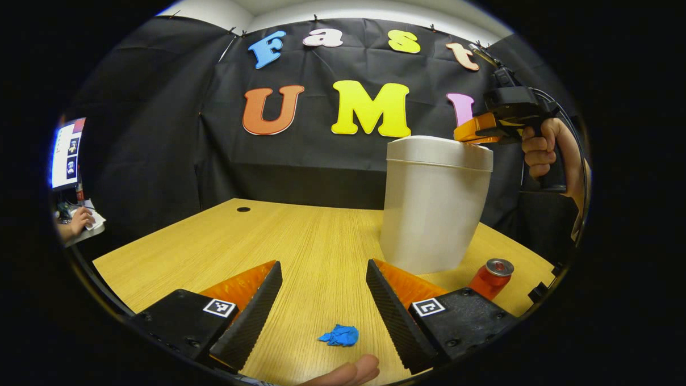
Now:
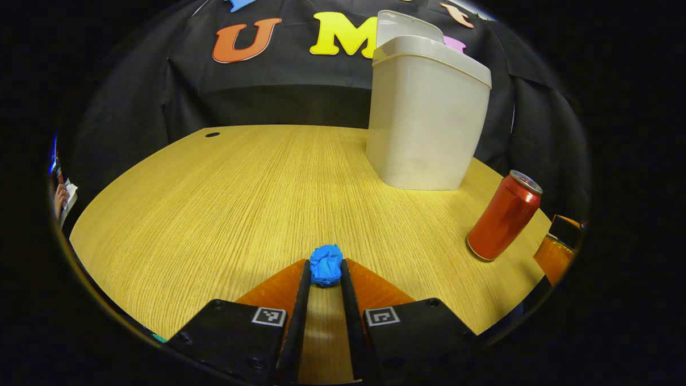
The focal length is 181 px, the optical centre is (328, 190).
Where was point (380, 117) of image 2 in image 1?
[392, 210]
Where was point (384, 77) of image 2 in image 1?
[396, 175]
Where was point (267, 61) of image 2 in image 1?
[293, 137]
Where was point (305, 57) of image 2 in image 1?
[328, 136]
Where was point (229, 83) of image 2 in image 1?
[258, 158]
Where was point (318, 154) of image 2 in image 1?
[339, 241]
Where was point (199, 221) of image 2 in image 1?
hidden
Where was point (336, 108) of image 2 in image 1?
[356, 190]
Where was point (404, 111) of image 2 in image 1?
[410, 212]
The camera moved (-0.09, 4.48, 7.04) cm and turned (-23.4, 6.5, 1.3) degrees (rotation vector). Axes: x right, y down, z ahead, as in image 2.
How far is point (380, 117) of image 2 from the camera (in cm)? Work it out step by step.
In image 1: (392, 210)
Lens distortion: too large to triangulate
Estimated depth ≈ 27.2 cm
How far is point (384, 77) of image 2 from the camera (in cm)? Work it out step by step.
In image 1: (396, 175)
Lens distortion: too large to triangulate
Estimated depth ≈ 22.6 cm
